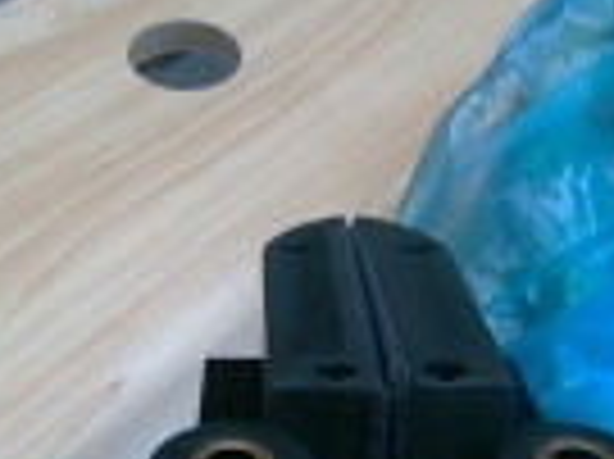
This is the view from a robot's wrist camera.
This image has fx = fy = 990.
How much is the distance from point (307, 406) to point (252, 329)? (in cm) 26.3 centimetres.
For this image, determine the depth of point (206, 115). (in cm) 41.3 centimetres.
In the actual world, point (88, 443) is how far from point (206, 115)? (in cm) 16.0 centimetres.
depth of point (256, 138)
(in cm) 40.7 centimetres.
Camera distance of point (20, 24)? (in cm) 44.5 centimetres.
